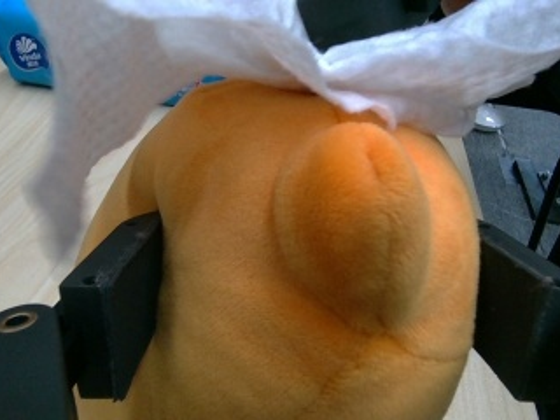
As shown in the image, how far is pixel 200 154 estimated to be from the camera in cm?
7.4

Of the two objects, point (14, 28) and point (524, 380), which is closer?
point (524, 380)

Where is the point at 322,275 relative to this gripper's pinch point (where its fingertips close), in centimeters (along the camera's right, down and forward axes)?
(0.0, 0.4, -5.1)

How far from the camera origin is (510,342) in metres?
0.071

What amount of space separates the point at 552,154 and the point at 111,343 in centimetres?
165.7

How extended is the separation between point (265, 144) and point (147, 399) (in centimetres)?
5.6

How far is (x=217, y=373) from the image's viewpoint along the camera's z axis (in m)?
0.066

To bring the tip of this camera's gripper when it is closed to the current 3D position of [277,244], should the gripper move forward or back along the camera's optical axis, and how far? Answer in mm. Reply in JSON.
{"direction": "back", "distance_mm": 47}

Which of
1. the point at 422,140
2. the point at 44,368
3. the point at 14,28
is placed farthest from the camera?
the point at 14,28

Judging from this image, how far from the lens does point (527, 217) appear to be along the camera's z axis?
1.140 meters

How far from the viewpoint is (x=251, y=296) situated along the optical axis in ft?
0.215

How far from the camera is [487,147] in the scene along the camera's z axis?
1378mm

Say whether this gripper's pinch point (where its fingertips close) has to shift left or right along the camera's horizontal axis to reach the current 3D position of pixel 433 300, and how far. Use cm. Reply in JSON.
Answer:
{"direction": "right", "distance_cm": 1.9}

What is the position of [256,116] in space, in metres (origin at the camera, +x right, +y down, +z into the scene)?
(-0.005, -0.018, 0.073)

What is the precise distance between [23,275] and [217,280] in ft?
0.542

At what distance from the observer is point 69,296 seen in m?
0.059

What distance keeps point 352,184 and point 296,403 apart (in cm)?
3.6

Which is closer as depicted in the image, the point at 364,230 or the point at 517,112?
the point at 364,230

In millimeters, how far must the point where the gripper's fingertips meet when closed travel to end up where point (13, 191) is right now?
203

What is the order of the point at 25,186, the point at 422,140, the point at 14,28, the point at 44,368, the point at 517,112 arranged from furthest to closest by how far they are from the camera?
the point at 517,112, the point at 14,28, the point at 25,186, the point at 422,140, the point at 44,368

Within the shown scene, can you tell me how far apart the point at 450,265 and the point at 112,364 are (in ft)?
0.193

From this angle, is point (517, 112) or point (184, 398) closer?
point (184, 398)

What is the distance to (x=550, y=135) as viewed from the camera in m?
1.455

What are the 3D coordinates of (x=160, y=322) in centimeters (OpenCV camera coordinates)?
(-2.4, 2.3, 7.6)

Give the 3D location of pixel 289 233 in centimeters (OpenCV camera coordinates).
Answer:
(0.2, 0.4, 6.4)

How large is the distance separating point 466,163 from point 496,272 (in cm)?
22.2

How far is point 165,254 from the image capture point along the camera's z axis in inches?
3.10
